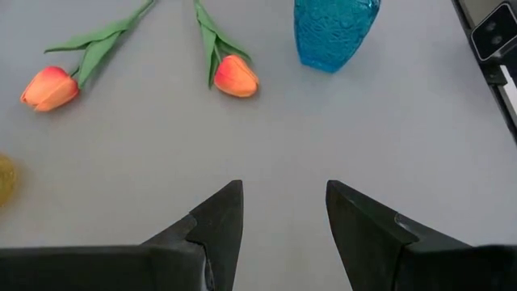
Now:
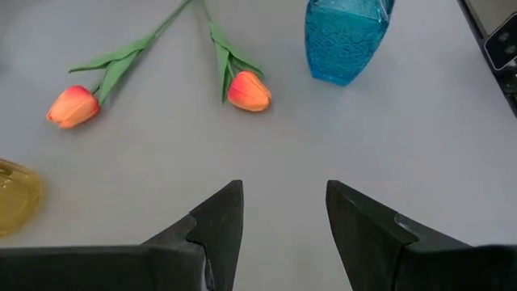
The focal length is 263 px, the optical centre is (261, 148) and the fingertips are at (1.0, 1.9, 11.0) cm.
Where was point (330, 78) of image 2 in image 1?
[319, 64]
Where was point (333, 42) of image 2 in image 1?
[322, 27]
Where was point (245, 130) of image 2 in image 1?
[232, 116]
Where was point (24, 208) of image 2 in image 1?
out of view
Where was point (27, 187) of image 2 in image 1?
[1, 173]
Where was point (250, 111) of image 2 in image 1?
[237, 97]
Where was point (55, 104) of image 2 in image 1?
[30, 85]
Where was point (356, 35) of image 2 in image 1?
[346, 20]
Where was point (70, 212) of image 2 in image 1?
[48, 200]
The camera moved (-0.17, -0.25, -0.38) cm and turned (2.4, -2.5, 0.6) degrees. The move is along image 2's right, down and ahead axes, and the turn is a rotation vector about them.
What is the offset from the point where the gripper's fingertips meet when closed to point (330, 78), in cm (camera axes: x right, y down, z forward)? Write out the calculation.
Same point in image 1: (319, 64)
Lens distortion: small
Corrected for the turn = (319, 64) rotated by (-2.4, 2.5, -0.6) degrees = (330, 75)
Parallax in y = 75 - 78 = -3 px, too small to triangulate
Depth ~ 28.1 cm
Right of the camera ~ 7.5 cm
Down from the camera ~ -7.6 cm
Offset = (right, down, depth) - fingertips = (7.5, -7.6, 28.1) - (1.0, 1.9, 11.0) = (6.5, -9.5, 17.1) cm
Would the fingertips close on that exact spot? no
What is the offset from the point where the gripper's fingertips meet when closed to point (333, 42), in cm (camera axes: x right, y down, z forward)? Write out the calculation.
Same point in image 1: (322, 27)
Lens distortion: small
Corrected for the turn = (322, 27) rotated by (-2.4, 2.5, -0.6) degrees = (332, 38)
Parallax in y = 38 - 42 = -4 px, too small to triangulate
Depth ~ 23.1 cm
Right of the camera = (x - centre x) * depth / focal length = (333 - 261) * 23.1 / 263 = 6.3 cm
Down from the camera = (y - centre y) * depth / focal length = (42 - 148) * 23.1 / 263 = -9.3 cm
Offset = (right, down, depth) - fingertips = (6.3, -9.3, 23.1) - (1.0, 1.9, 11.0) = (5.3, -11.2, 12.1) cm
Would the fingertips close on that exact spot? no
